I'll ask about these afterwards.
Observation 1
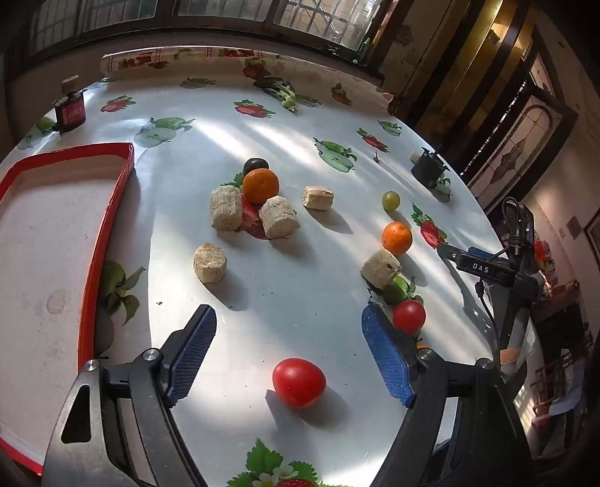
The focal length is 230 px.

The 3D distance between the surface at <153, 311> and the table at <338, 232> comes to 20.4 cm.
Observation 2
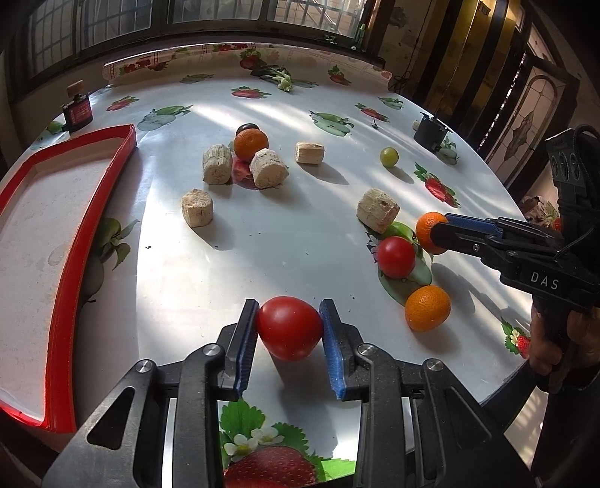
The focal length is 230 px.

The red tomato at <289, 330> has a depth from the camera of 9.9 cm.
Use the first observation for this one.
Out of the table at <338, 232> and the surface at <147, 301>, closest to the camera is the surface at <147, 301>.
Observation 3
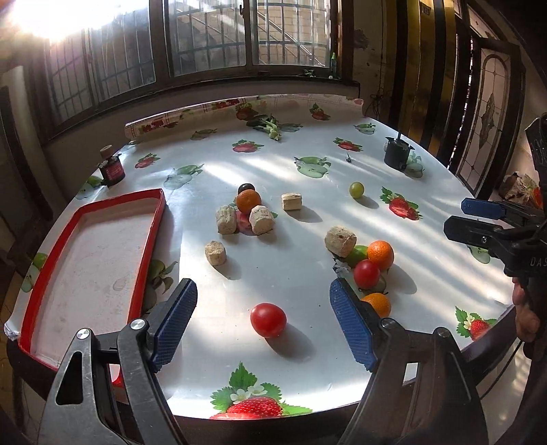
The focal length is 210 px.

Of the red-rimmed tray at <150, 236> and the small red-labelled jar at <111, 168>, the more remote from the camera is the small red-labelled jar.
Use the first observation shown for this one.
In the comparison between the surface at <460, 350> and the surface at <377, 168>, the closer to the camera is the surface at <460, 350>.
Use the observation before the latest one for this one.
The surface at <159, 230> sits 15.9 cm from the camera.
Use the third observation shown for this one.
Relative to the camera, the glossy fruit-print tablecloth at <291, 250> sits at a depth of 25.8 cm.
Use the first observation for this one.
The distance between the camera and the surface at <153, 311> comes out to 15.0 cm.
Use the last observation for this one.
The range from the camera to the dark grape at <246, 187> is 32.1 cm.
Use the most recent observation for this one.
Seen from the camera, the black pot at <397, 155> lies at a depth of 39.1 cm.
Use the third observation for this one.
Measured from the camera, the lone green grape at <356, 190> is 31.9 cm away.
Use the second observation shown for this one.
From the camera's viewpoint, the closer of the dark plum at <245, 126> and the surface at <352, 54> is the dark plum at <245, 126>.
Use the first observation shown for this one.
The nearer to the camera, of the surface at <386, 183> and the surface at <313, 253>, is the surface at <313, 253>.
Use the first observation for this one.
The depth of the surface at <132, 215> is 19.6 cm.
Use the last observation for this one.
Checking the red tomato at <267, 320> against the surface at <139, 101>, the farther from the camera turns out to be the surface at <139, 101>.
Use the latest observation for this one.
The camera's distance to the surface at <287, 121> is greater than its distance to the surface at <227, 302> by 43.6 cm.
